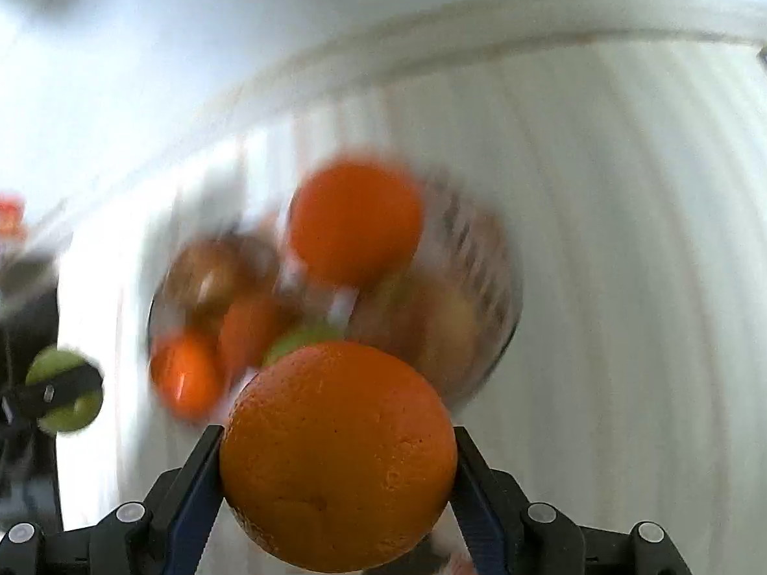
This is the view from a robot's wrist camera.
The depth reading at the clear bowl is 9 inches.
